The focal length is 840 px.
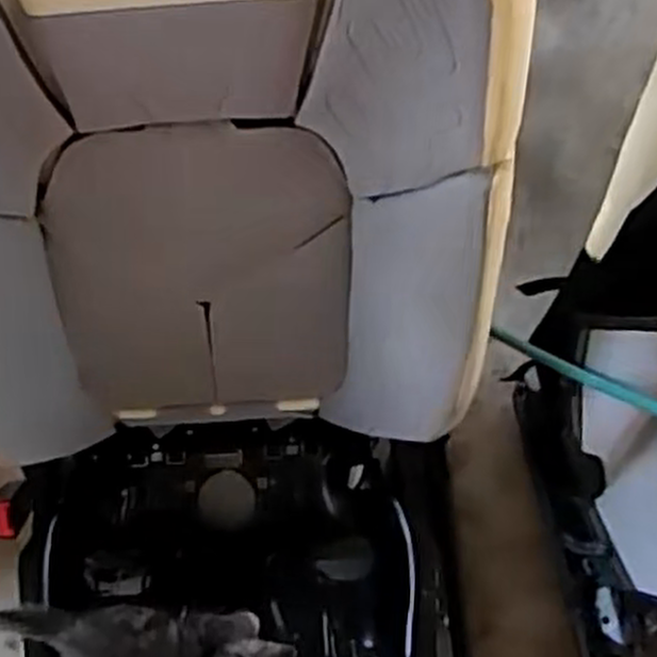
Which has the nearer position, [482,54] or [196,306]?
[482,54]

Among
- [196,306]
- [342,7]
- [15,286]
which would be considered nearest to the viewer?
[342,7]

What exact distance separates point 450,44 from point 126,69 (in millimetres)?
228

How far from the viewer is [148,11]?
595 millimetres

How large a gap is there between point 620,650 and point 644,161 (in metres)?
0.571

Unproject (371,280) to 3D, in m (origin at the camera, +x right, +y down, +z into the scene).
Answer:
(0.036, -0.041, 0.787)

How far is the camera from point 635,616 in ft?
3.390

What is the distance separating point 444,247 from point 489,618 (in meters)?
0.633

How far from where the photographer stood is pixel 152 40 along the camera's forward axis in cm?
61.4

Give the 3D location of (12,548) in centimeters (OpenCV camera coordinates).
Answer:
(-44.8, 31.1, 112.7)

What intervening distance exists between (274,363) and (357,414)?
112 mm

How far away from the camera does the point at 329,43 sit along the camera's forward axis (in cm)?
61.5

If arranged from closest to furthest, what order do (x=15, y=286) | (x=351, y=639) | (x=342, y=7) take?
(x=342, y=7)
(x=15, y=286)
(x=351, y=639)

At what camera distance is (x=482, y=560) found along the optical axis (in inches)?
45.79

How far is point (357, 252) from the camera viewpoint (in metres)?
0.792

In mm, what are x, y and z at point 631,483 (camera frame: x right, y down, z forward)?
(307, 161, 892)

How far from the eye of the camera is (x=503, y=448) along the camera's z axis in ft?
3.947

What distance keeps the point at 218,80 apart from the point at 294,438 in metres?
0.550

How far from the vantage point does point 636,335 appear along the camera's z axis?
2.619 ft

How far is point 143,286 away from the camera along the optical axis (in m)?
0.798

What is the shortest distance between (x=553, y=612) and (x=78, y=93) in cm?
89.8

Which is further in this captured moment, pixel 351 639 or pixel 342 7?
pixel 351 639

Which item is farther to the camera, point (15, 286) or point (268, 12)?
point (15, 286)
